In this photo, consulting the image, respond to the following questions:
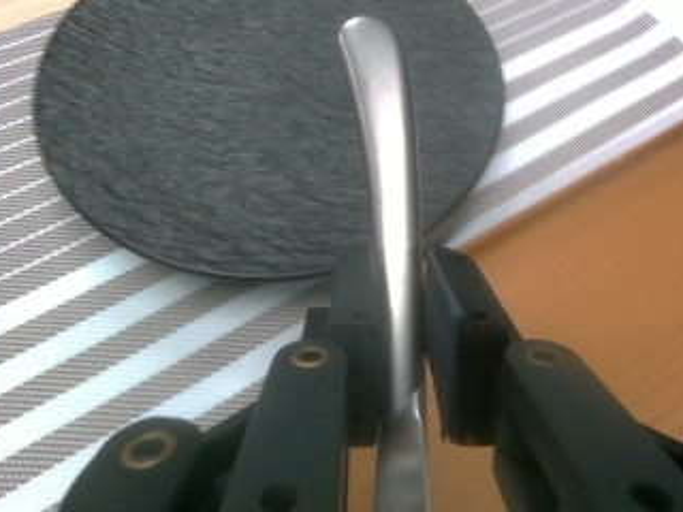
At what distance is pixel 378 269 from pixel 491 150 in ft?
0.417

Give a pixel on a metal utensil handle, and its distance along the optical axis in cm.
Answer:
(385, 182), 9.7 cm

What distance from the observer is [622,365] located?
18.0 cm

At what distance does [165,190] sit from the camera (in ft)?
0.622

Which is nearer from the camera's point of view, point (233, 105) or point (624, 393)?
point (624, 393)

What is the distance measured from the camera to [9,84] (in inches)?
9.06

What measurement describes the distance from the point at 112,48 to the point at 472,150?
17.5 centimetres

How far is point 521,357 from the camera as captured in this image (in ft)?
0.227

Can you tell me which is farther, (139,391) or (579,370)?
(139,391)

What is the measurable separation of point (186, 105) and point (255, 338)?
0.112 m

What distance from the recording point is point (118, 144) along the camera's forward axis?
20.0cm

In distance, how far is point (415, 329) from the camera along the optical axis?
9.1 centimetres

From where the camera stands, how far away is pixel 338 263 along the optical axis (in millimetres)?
95

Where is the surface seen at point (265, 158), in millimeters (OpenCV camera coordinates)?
(-33, -42, 202)

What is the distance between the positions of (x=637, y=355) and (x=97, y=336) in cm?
21.3

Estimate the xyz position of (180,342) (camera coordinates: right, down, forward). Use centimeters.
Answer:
(-6.2, 3.3, 18.1)

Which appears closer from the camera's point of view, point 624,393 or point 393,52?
point 393,52

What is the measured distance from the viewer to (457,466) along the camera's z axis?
164mm
